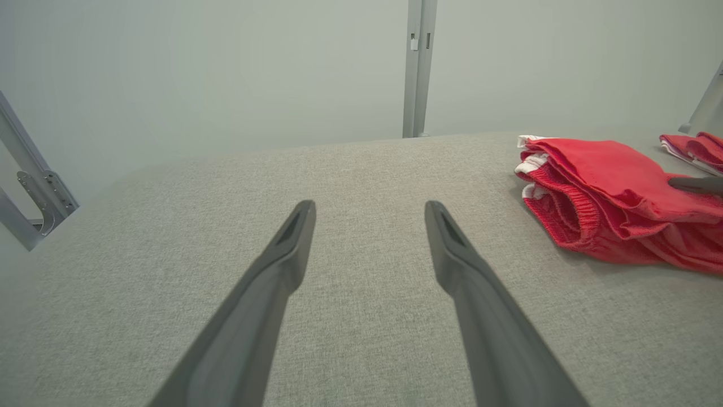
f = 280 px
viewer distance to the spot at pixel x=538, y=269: 9.0 inches
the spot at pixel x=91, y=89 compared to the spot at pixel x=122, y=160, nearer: The spot at pixel x=91, y=89
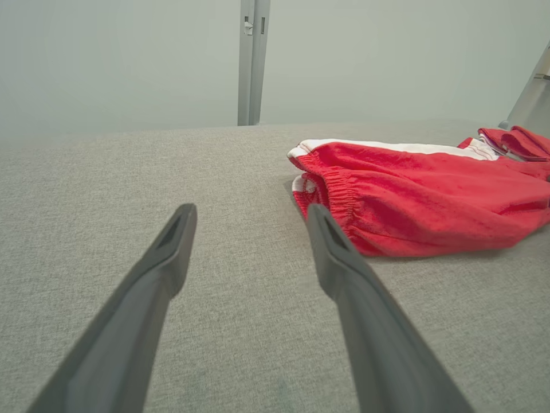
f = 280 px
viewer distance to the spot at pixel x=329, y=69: 29.7 inches
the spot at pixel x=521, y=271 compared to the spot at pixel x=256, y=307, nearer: The spot at pixel x=256, y=307
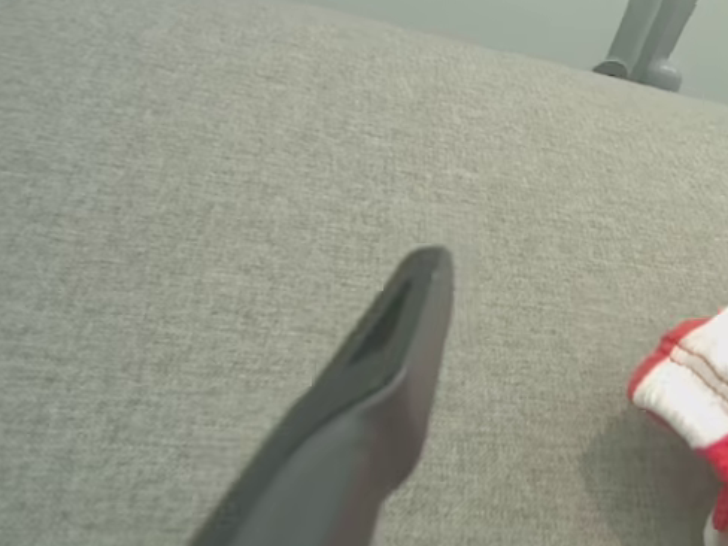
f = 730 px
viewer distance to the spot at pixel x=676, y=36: 24.8 inches
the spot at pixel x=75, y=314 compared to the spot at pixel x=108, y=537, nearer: The spot at pixel x=108, y=537
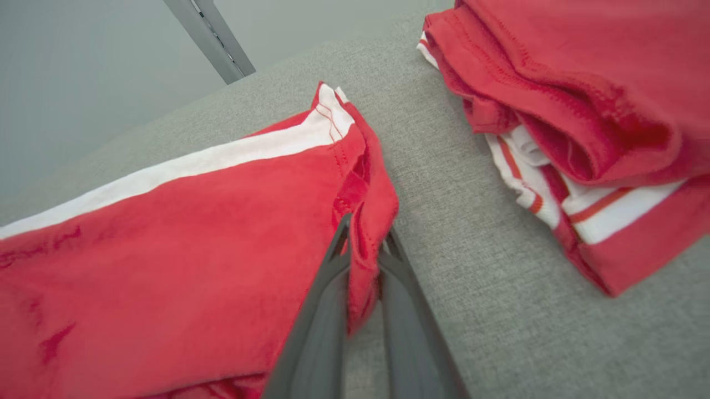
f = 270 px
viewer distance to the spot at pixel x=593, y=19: 4.9 inches
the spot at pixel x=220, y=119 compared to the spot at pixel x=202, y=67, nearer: The spot at pixel x=220, y=119
